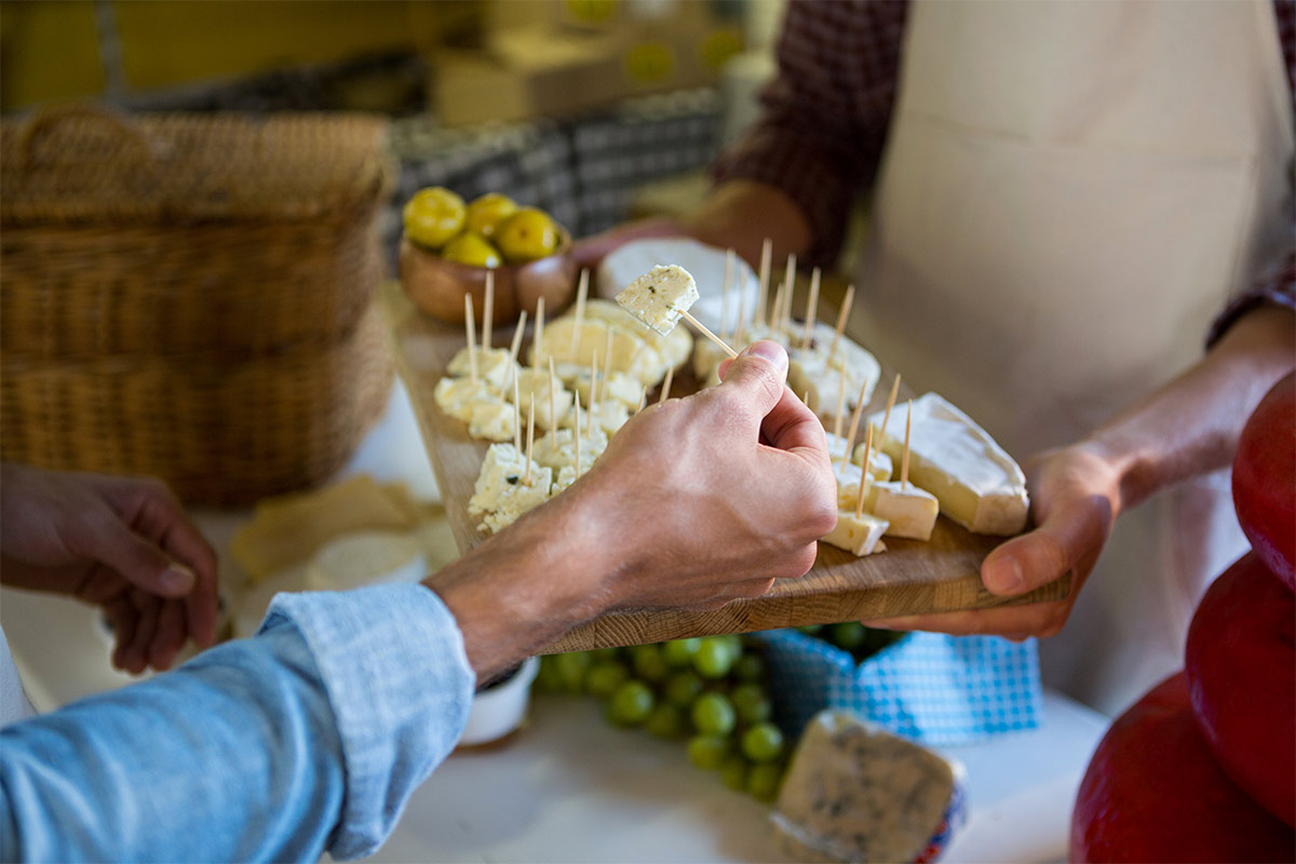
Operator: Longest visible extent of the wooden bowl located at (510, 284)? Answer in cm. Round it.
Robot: 11 cm
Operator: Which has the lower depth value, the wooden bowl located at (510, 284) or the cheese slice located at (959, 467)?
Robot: The cheese slice
